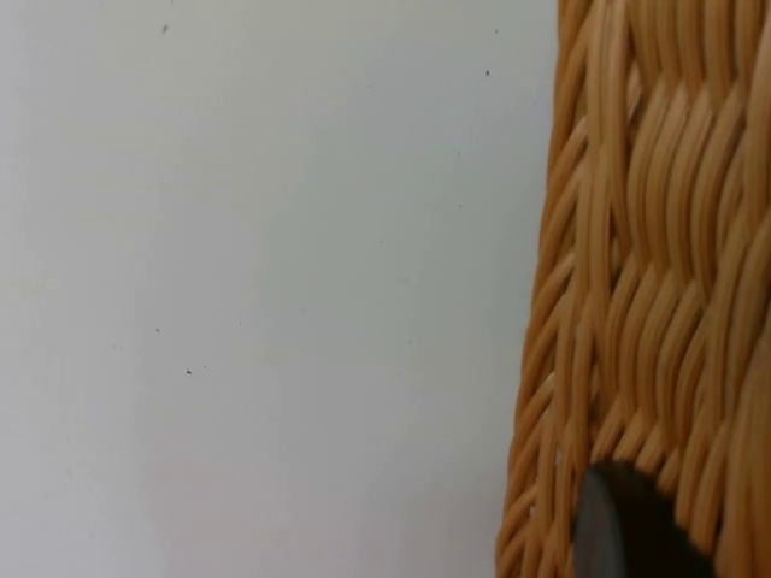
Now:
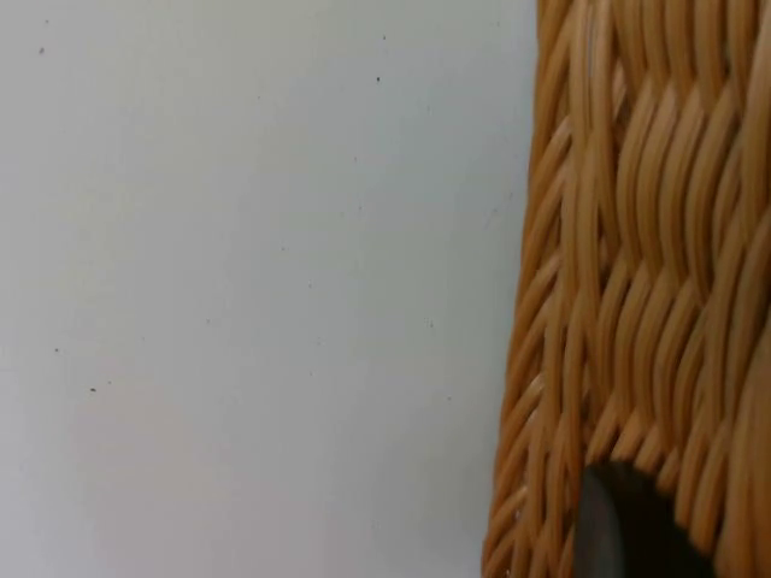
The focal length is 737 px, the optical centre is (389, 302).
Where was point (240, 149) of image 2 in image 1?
[357, 138]
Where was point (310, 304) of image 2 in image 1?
[414, 300]
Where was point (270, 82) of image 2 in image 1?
[391, 71]
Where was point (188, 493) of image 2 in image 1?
[283, 484]
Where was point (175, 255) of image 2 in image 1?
[287, 242]
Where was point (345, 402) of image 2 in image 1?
[441, 404]
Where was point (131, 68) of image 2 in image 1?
[259, 50]
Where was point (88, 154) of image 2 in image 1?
[212, 135]
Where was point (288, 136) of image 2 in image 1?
[405, 127]
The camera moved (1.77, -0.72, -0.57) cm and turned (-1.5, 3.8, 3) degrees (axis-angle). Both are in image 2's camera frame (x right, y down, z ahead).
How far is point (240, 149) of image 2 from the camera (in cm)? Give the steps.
In image 1: (357, 138)
Lens distortion: small
With the camera's turn undone = (357, 138) rotated by (1.5, -3.8, -3) degrees = (298, 120)
Shift in x = 298 - 240 = 58 px
Pixels from centre = 298 - 389 = -91 px
Depth = (focal length * move right - pixels from centre * move ahead) / shift = (737 * 1.77 - (-91) * (-0.57)) / 58 = (1304.49 - 51.87) / 58 = 1252.62 / 58 = 21.6 cm
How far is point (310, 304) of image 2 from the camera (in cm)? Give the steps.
In image 1: (414, 300)
Lens distortion: small
With the camera's turn undone = (414, 300) rotated by (1.5, -3.8, -3) degrees = (364, 281)
Shift in x = 364 - 310 = 54 px
Pixels from centre = 364 - 389 = -25 px
Depth = (focal length * move right - pixels from centre * move ahead) / shift = (737 * 1.77 - (-25) * (-0.57)) / 54 = (1304.49 - 14.25) / 54 = 1290.24 / 54 = 23.9 cm
